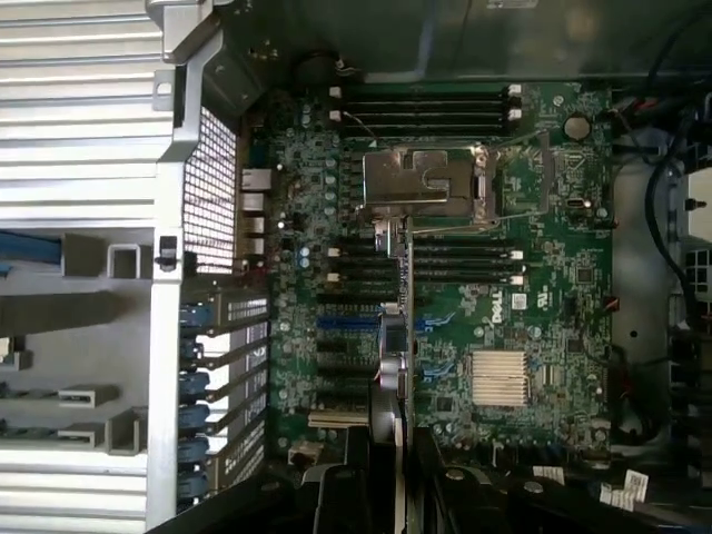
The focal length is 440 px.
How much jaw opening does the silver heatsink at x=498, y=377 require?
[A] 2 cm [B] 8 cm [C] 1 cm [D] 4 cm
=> D
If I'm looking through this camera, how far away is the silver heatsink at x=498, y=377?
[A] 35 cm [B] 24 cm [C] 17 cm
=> A
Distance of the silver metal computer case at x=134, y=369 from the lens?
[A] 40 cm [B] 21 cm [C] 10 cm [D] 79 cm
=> A
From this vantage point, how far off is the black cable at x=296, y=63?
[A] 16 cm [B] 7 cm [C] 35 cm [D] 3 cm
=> C
